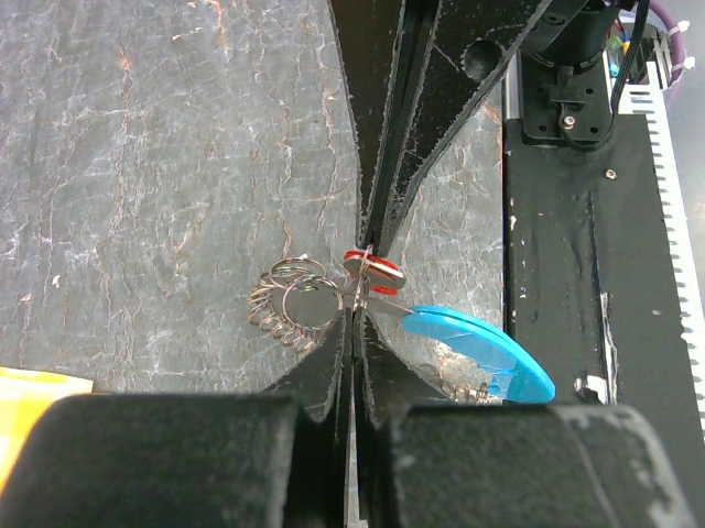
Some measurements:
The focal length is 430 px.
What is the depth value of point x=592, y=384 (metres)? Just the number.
0.282
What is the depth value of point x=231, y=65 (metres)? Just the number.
0.415
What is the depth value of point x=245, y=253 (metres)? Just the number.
0.339
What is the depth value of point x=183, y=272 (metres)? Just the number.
0.337
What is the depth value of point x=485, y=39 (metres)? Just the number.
0.086
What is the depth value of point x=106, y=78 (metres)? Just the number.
0.421
